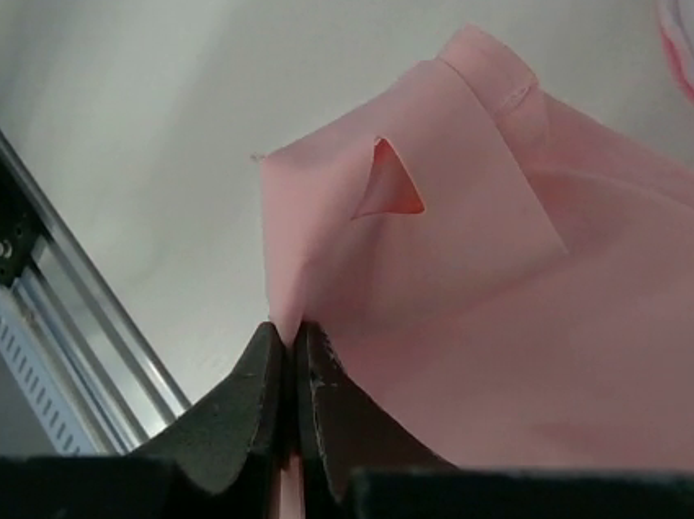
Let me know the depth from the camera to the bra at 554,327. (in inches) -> 8.0in
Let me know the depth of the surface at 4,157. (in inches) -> 18.5in
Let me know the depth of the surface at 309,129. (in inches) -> 12.2in
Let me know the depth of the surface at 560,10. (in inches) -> 9.5in
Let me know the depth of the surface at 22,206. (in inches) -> 17.6in
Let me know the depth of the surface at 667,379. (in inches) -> 8.2in
